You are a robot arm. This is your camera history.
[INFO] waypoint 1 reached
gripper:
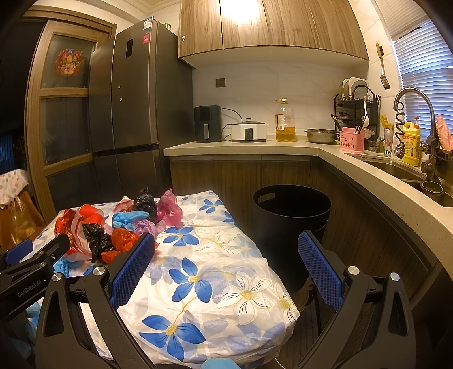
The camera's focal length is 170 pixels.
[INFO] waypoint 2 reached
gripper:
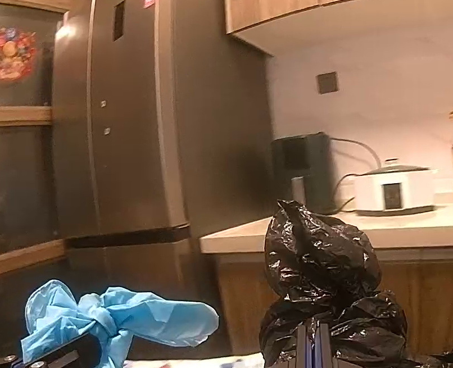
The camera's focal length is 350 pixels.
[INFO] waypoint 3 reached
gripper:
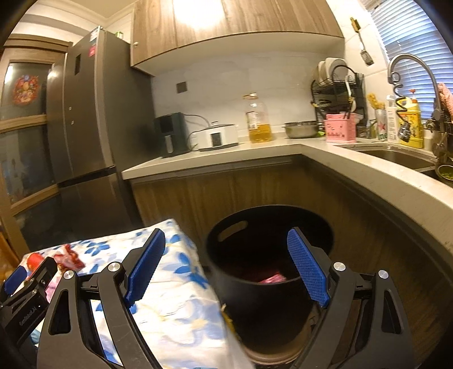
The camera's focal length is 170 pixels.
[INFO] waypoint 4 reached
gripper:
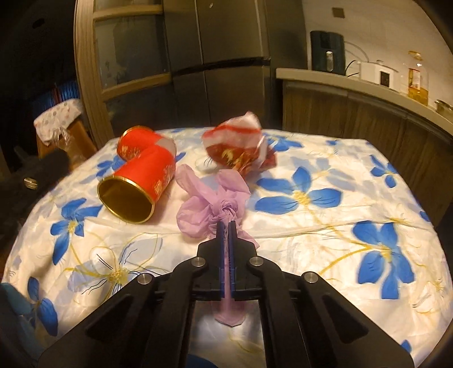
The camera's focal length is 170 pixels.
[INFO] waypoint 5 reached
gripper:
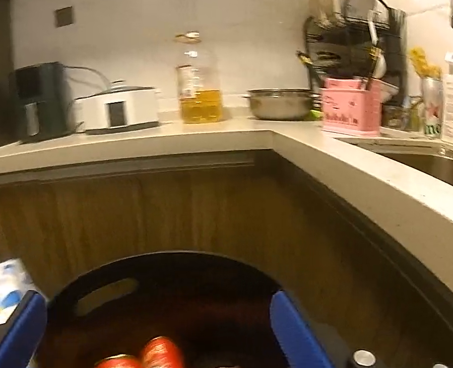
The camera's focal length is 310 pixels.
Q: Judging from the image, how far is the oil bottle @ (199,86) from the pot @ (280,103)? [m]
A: About 0.291 metres.
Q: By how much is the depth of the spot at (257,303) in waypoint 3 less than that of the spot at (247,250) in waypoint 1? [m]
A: 0.198 metres.
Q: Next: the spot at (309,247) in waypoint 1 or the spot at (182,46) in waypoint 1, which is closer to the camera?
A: The spot at (309,247) in waypoint 1.
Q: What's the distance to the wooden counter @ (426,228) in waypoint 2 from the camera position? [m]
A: About 0.702 metres.
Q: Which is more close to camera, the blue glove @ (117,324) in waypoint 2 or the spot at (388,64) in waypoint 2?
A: The blue glove @ (117,324) in waypoint 2.
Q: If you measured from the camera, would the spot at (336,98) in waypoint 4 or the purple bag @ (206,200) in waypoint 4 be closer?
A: The purple bag @ (206,200) in waypoint 4.
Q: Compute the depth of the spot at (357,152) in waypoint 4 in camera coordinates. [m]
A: About 0.297 metres.
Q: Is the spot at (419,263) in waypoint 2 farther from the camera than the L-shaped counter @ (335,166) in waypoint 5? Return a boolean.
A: True
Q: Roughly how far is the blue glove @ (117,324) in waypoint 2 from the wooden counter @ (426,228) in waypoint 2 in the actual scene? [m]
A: About 0.738 metres.
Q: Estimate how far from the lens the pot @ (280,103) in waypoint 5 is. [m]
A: About 1.092 metres.
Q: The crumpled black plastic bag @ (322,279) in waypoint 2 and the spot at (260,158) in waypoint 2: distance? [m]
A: About 1.319 metres.
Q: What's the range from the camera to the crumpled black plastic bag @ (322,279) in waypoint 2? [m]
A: About 0.136 metres.
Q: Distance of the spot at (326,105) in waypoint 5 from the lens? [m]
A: About 0.772 metres.
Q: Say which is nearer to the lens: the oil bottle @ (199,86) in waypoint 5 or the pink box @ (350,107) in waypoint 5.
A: The pink box.
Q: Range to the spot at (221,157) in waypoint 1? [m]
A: About 1.069 metres.
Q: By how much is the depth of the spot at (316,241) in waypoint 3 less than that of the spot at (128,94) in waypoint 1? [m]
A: 0.618 metres.
